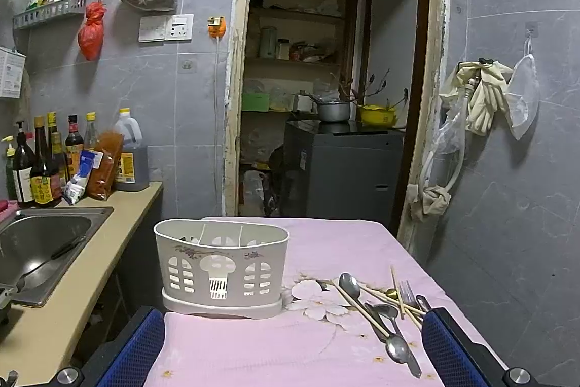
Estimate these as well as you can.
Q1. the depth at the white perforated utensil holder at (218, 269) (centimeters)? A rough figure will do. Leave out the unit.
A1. 40

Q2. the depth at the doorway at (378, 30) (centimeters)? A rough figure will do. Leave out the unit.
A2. 167

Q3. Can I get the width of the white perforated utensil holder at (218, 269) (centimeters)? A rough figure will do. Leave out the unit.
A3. 17

